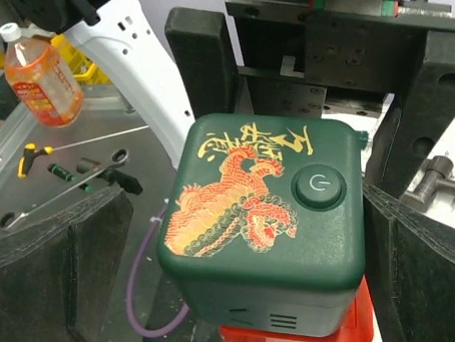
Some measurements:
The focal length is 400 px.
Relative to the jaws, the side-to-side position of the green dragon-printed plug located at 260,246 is 7 millimeters right.
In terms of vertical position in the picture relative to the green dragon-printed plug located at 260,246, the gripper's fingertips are further up.
